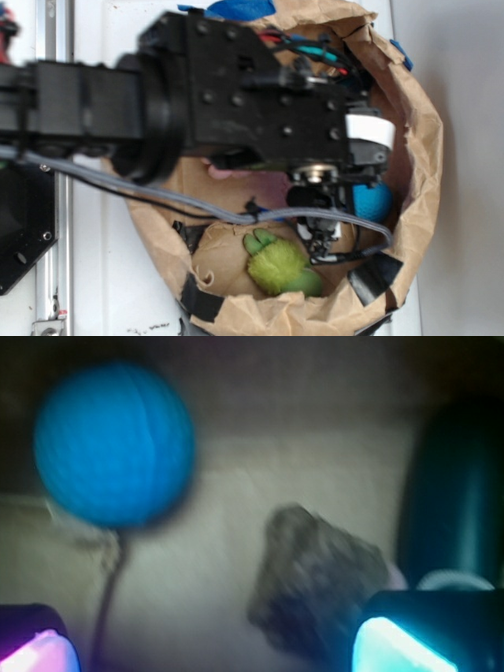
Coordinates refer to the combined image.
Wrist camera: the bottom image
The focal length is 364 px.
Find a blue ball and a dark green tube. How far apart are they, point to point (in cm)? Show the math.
Blue ball: at (114, 445), depth ≈ 8.4 cm
Dark green tube: at (458, 491), depth ≈ 9.4 cm
Gap across the image ≈ 9.0 cm
Depth gap = 9.4 - 8.4 = 1.0 cm
Distance = √(gap across the image² + depth gap²) = √(9.0² + 1.0²) = 9.1 cm
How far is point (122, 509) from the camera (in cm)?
8.7
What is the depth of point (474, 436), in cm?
9.8
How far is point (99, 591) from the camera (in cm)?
10.5
